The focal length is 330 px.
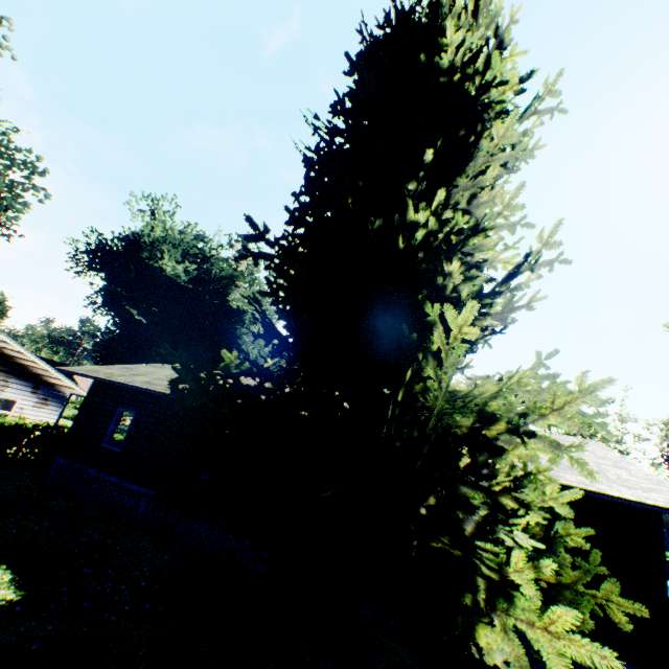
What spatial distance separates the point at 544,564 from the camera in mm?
4004

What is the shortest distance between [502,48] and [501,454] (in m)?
11.6

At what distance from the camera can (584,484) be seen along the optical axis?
26.5 ft

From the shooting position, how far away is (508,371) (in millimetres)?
6199

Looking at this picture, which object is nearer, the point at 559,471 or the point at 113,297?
the point at 559,471

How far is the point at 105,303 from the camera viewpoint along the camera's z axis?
25.4m

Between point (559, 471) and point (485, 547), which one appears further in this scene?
point (559, 471)

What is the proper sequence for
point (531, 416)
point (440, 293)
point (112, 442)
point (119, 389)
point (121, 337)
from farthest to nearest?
point (121, 337)
point (112, 442)
point (119, 389)
point (440, 293)
point (531, 416)

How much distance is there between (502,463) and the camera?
15.8 ft

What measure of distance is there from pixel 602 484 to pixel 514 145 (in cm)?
941

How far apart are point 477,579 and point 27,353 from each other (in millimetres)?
22873

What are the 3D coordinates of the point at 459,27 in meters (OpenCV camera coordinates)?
(3.46, -8.50, 9.27)

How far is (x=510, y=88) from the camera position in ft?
27.1

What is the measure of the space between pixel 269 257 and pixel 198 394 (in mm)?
4877

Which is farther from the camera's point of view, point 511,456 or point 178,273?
point 178,273

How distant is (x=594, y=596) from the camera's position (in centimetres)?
475

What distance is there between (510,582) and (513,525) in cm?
189

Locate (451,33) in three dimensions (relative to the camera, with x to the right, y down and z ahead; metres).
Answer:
(2.60, -6.71, 7.46)

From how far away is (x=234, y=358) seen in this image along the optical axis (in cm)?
959

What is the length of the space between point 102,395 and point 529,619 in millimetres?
16302

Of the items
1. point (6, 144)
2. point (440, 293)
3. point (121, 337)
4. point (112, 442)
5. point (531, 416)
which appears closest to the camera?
point (531, 416)

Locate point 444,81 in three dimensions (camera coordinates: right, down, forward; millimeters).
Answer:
(2595, -5965, 7871)

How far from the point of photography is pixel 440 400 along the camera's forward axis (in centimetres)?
433
